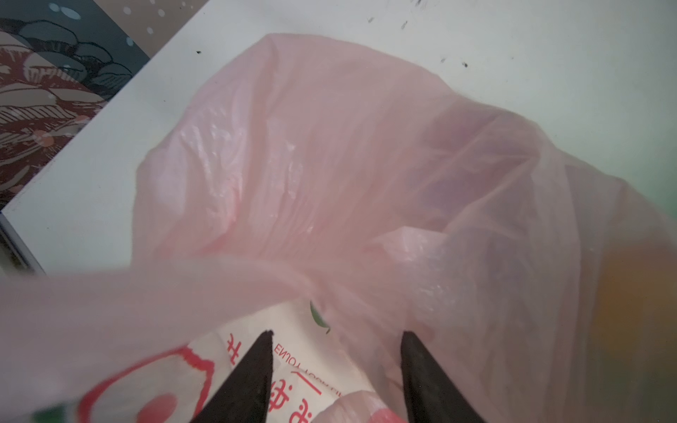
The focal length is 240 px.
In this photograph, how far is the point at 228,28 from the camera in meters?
0.305

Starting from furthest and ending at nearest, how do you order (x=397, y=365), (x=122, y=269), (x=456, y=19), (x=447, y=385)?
(x=456, y=19) → (x=122, y=269) → (x=397, y=365) → (x=447, y=385)

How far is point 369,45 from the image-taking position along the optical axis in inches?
10.95

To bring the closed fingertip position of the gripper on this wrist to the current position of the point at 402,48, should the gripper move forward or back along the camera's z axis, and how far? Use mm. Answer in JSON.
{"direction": "forward", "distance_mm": 178}

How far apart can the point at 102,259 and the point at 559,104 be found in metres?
0.496

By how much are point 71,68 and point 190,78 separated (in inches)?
6.42

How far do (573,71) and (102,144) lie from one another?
20.97 inches

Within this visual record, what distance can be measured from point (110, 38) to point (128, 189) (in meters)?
0.213

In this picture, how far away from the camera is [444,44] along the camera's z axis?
270 millimetres

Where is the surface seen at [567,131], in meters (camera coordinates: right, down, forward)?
(0.229, -0.071, 0.234)

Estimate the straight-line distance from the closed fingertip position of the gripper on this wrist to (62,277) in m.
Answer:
0.325

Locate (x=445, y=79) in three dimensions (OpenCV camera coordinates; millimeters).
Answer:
(119, -132, 259)

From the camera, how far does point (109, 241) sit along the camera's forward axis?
25.1cm

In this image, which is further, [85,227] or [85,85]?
[85,85]

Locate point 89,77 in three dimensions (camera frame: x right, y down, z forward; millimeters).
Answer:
(-338, -167, 323)

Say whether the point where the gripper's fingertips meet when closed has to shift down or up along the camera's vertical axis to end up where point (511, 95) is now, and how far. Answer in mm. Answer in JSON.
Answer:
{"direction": "up", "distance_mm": 162}

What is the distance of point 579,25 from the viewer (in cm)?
26.1

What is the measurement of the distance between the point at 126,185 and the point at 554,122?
0.459 metres

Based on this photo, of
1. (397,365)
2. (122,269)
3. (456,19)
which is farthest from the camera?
(456,19)

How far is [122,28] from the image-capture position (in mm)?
322

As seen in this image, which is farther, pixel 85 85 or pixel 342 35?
pixel 85 85

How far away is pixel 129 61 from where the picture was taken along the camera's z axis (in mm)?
347

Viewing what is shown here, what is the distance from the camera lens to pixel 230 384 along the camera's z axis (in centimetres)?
6.7

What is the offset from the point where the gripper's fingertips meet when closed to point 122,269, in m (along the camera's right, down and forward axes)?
(-0.220, 0.007, 0.147)

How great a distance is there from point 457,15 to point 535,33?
0.283 ft

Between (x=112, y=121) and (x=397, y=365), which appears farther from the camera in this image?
(x=112, y=121)

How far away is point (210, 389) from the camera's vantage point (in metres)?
0.187
